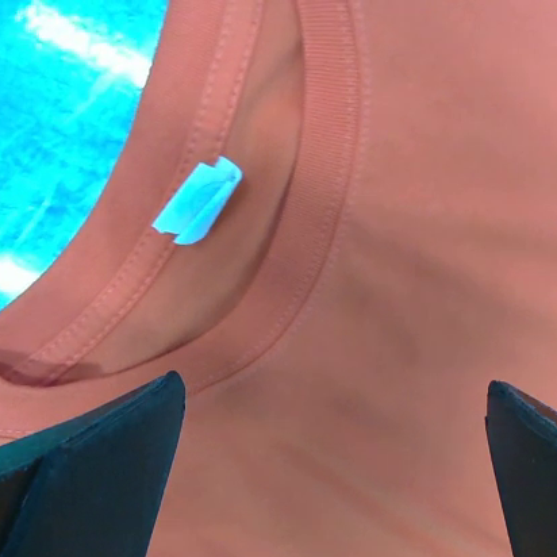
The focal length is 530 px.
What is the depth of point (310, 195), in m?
0.190
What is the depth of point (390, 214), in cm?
20.1
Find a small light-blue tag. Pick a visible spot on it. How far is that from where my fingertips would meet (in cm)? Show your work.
Where the fingertips would meet: at (332, 391), depth ≈ 14.9 cm
Small light-blue tag: at (198, 203), depth ≈ 16.8 cm
Ahead = object depth - fingertip depth = 16.8 - 14.9 = 1.9 cm
Right of the fingertips ≈ -4.3 cm
Down from the fingertips ≈ -5.7 cm
Straight-line distance = sqrt(ahead^2 + right^2 + down^2) = sqrt(1.9^2 + (-4.3)^2 + (-5.7)^2) = 7.4 cm
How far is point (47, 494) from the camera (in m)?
0.086
